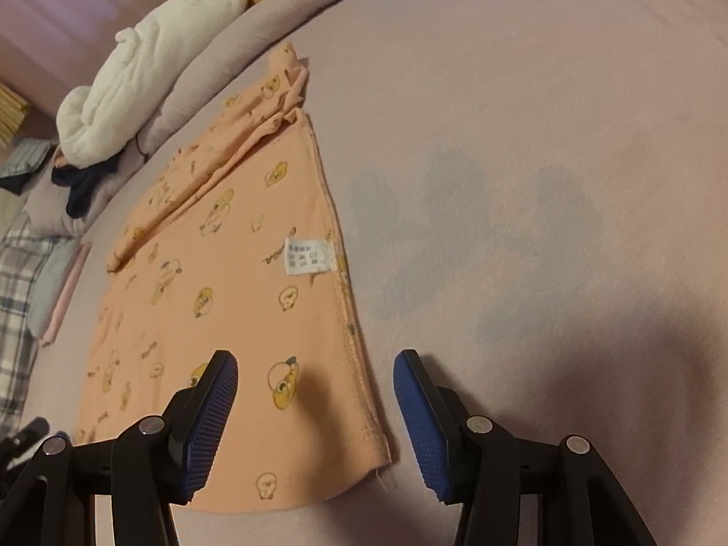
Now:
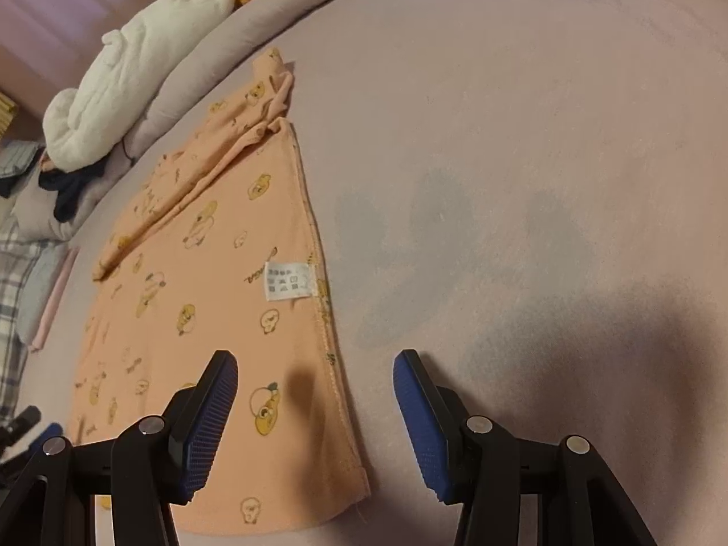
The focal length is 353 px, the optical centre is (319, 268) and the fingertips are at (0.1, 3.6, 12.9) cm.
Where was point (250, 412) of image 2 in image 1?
[268, 387]
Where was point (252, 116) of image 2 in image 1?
[268, 107]
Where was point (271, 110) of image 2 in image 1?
[287, 102]
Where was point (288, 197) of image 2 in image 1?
[306, 181]
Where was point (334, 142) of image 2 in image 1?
[349, 129]
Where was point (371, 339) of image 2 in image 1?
[389, 309]
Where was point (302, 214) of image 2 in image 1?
[320, 196]
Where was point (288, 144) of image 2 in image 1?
[305, 133]
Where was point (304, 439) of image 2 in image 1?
[321, 412]
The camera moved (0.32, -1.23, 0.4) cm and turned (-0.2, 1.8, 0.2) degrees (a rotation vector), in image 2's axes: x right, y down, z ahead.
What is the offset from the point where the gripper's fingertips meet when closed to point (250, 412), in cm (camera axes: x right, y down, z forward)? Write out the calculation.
Same point in image 1: (268, 387)
Lens distortion: too large to triangulate
Depth ≈ 15.6 cm
Right of the camera ≈ -3.3 cm
Down from the camera ≈ 6.9 cm
Offset = (right, down, depth) − fingertips = (-3.3, 6.9, 15.6) − (0.1, 3.6, 12.9) = (-3.4, 3.3, 2.7) cm
Would the fingertips close on that exact spot? no
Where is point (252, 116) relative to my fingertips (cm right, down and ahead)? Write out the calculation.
Same point in image 1: (268, 107)
Lens distortion: too large to triangulate
Depth ≈ 30.9 cm
Right of the camera ≈ -6.4 cm
Down from the camera ≈ -14.4 cm
Offset = (right, down, depth) − fingertips = (-6.4, -14.4, 30.9) − (0.1, 3.6, 12.9) = (-6.5, -18.0, 18.0) cm
Would the fingertips close on that exact spot? no
